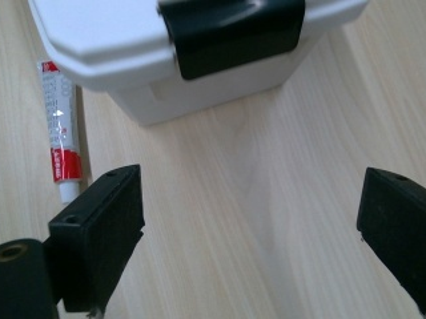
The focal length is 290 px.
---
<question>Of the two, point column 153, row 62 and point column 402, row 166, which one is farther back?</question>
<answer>Probably point column 402, row 166.</answer>
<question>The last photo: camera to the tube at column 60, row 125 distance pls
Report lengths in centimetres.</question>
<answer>Its depth is about 24.9 cm.</answer>
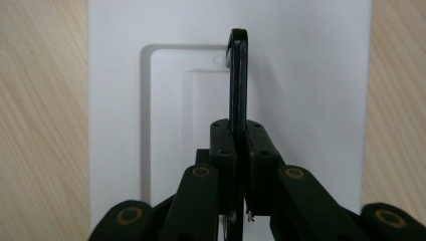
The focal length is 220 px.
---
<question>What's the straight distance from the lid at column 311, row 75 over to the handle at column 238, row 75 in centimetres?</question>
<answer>Straight line: 10.0 cm.</answer>
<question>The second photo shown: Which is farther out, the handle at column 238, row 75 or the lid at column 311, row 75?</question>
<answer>The lid.</answer>
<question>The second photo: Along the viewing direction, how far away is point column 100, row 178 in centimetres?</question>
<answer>The camera is 16.2 cm from point column 100, row 178.</answer>
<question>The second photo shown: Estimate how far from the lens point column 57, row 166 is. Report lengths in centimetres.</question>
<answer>The camera is 16.0 cm from point column 57, row 166.</answer>
